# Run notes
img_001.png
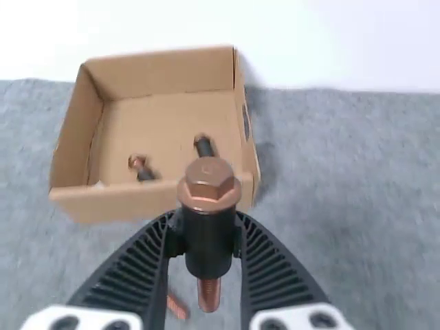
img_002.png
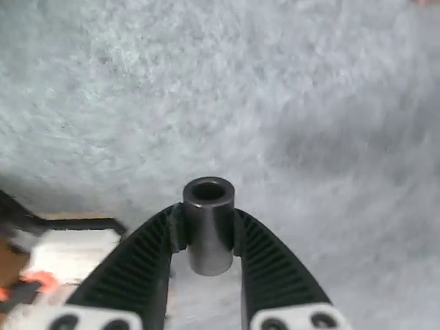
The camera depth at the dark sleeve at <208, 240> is 0.120 m.
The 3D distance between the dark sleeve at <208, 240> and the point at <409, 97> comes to 0.127 m.
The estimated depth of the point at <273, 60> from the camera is 0.156 m.
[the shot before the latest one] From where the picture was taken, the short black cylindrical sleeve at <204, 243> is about 0.113 m away.
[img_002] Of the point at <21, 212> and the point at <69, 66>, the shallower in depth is the point at <69, 66>.
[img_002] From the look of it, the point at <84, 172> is 0.204 m from the camera.
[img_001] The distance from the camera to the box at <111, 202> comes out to 0.294 m.
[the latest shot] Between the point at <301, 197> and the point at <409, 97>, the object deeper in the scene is the point at <301, 197>.
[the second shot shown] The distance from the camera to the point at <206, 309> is 0.268 m.
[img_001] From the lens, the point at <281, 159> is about 0.371 m away.
